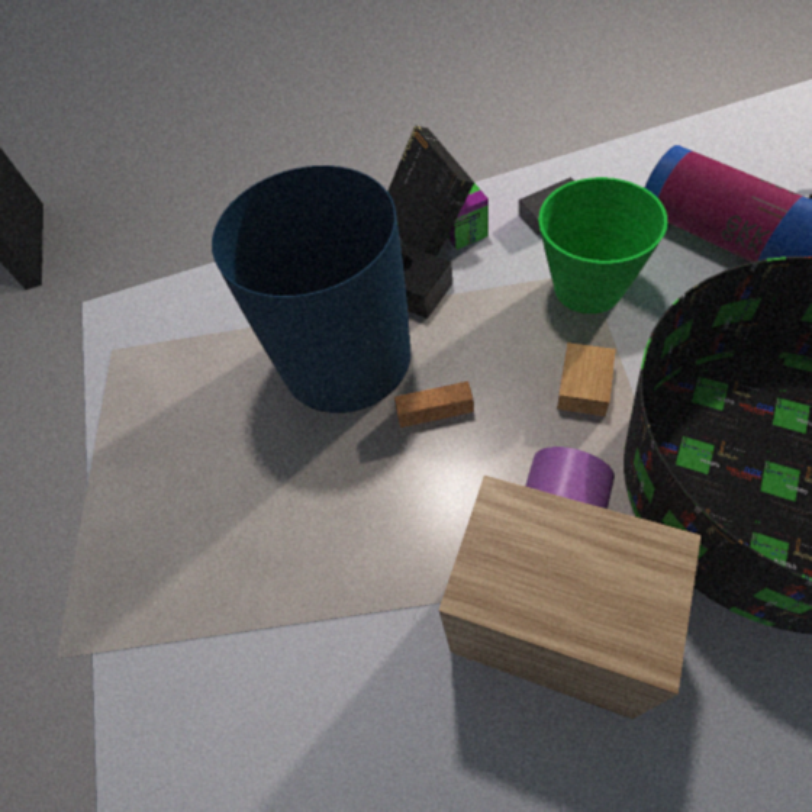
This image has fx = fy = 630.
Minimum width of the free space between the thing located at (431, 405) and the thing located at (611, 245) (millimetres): 111
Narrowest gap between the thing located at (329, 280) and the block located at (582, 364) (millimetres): 121
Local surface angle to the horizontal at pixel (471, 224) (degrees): 90
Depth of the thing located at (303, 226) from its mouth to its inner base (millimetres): 141
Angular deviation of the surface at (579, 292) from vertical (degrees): 14
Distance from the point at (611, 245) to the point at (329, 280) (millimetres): 240
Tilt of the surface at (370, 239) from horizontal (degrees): 88
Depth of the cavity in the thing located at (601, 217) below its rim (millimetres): 74
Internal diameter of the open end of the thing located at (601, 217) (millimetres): 89
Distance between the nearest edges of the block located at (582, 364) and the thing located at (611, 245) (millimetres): 42
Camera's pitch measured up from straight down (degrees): 33
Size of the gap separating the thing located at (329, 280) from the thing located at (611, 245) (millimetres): 110
